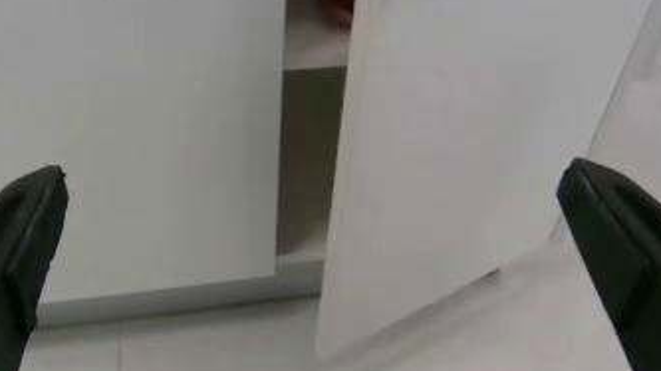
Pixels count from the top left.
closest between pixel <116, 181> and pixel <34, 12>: pixel <34, 12>
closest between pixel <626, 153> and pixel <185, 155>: pixel <185, 155>
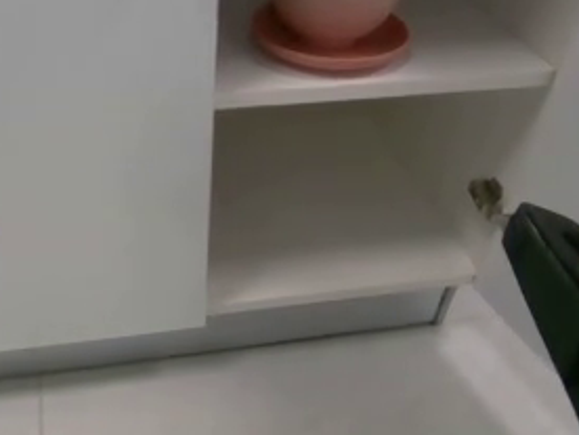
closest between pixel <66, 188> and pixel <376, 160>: pixel <66, 188>
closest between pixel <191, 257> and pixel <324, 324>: pixel <191, 257>
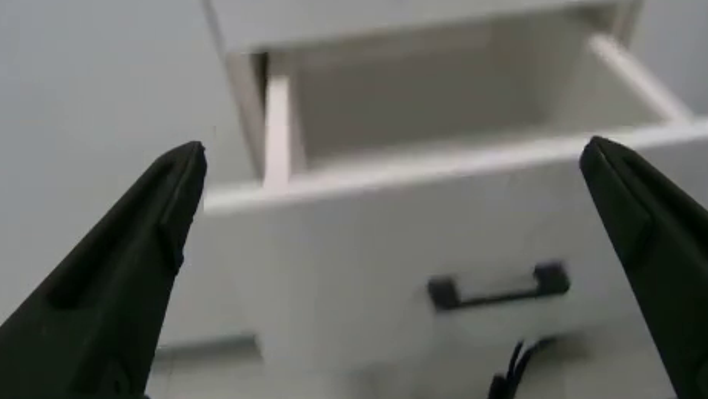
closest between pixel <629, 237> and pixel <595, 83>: pixel <629, 237>
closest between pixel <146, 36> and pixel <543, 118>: pixel <146, 36>
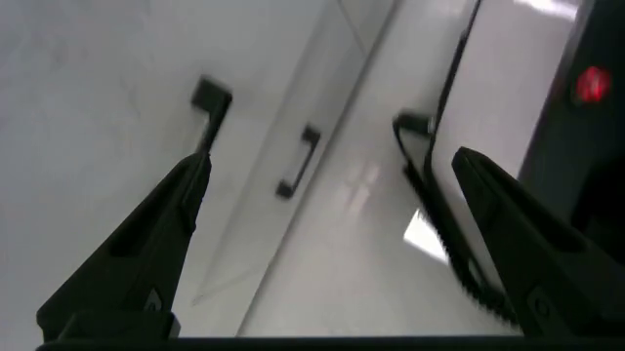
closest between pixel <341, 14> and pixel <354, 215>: pixel <341, 14>
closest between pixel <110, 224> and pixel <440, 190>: pixel <110, 224>
